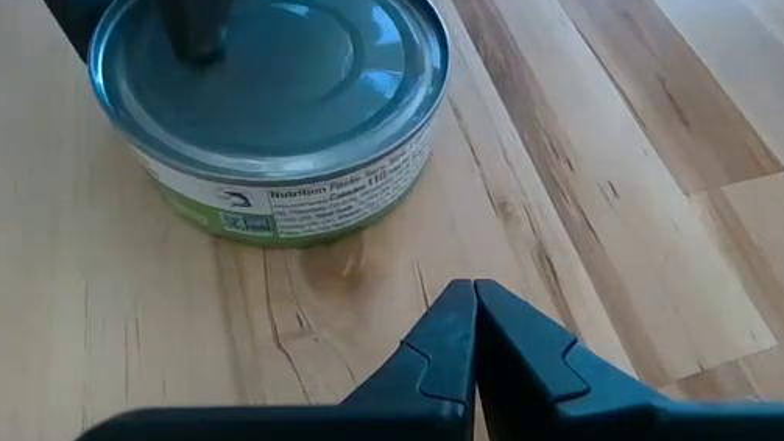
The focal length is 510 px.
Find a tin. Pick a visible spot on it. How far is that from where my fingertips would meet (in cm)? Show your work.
Where the fingertips would meet: at (481, 300), depth: about 10.9 cm
Tin: at (273, 88), depth: about 13.0 cm
Ahead = object depth - fingertip depth = 13.0 - 10.9 = 2.1 cm
Right of the fingertips: about -5.1 cm
Down from the fingertips: about -5.1 cm
Total distance = sqrt(ahead^2 + right^2 + down^2) = sqrt(2.1^2 + (-5.1)^2 + (-5.1)^2) = 7.5 cm
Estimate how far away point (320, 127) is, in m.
0.126
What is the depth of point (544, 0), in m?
0.204
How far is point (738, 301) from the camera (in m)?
0.142
